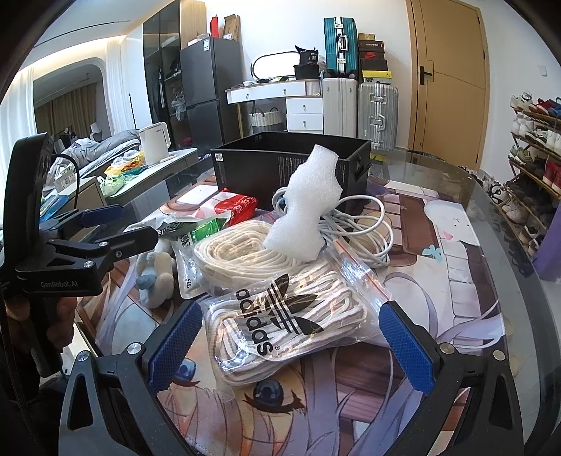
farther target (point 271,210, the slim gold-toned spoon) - No slim gold-toned spoon in this image
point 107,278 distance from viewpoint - 16.9 cm
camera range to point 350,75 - 136.5 cm
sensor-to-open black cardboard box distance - 20.5 cm
